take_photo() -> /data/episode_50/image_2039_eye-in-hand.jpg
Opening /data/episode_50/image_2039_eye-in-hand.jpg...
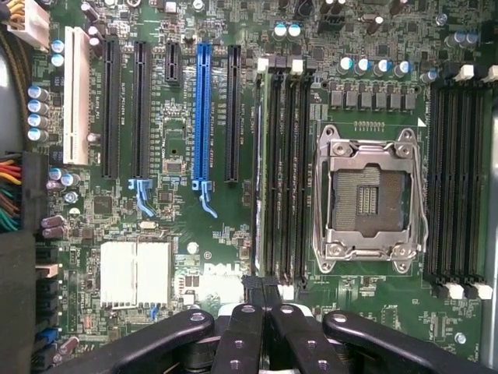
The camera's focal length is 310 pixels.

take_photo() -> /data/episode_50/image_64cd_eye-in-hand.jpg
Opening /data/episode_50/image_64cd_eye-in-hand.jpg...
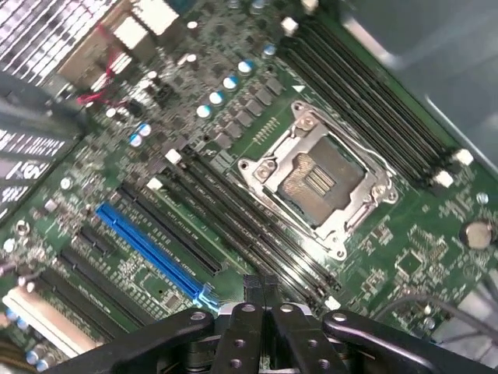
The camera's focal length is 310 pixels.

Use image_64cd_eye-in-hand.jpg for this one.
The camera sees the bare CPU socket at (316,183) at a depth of 21.7 cm.
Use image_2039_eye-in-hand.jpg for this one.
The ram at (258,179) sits 21.1 cm from the camera.
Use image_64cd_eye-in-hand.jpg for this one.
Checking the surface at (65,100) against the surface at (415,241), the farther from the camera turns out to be the surface at (415,241).
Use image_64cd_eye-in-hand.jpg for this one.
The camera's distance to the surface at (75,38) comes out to 16.9 cm.
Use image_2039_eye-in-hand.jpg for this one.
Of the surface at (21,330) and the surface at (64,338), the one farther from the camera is the surface at (64,338).
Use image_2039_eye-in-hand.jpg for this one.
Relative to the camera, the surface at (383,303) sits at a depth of 21.9 cm.
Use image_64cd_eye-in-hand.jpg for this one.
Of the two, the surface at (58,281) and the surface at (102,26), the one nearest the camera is the surface at (102,26).
